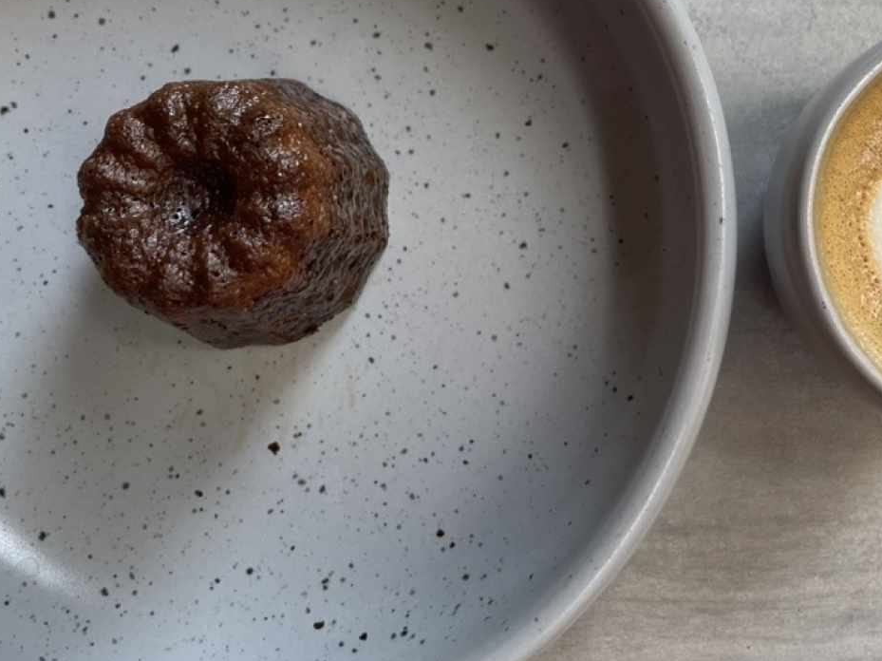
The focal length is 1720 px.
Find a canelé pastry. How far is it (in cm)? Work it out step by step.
Location: (235, 208)
Opposite edges: (82, 196), (385, 220)
Span in pixels = √((385 − 82)² + (220 − 196)²) = 304 px
Actual span ≈ 5.8 cm
Distance from the camera = focal length × actual span / span in pixels = 1720 × 5.8 / 304 = 32.8 cm
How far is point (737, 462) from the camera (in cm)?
36.6
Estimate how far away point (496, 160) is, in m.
0.361
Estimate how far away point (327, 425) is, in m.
0.356
